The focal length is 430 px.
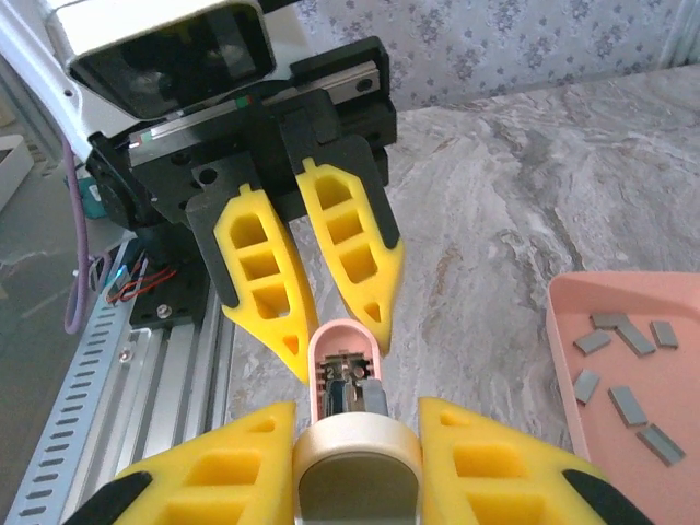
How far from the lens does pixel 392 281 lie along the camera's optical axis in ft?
0.447

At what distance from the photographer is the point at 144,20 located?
0.265 ft

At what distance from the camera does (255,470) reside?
0.234 feet

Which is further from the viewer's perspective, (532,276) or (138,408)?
(532,276)

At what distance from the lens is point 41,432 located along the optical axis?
339mm

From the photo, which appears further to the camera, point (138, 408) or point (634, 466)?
point (138, 408)

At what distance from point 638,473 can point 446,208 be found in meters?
0.295

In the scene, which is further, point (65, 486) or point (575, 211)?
point (575, 211)

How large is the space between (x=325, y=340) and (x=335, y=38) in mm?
616

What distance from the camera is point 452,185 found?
1.656 feet

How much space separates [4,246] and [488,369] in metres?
0.578

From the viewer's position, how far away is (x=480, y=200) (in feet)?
1.568

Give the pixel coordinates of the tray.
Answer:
(560, 329)

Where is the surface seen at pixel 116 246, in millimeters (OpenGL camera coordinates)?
(-279, 19, -504)

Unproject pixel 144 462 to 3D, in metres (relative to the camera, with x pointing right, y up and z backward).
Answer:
(-0.033, -0.032, -0.068)

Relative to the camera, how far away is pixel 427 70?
2.224 feet

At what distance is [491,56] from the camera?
0.674 m

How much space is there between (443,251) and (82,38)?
37.8 cm
